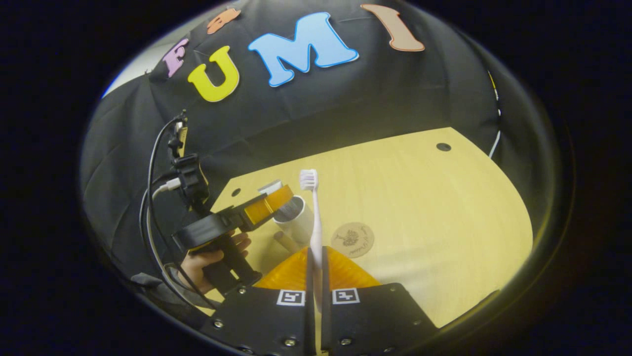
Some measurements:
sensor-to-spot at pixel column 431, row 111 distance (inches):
17
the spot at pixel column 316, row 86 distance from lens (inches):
18
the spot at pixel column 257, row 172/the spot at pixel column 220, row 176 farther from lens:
spot at pixel column 220, row 176
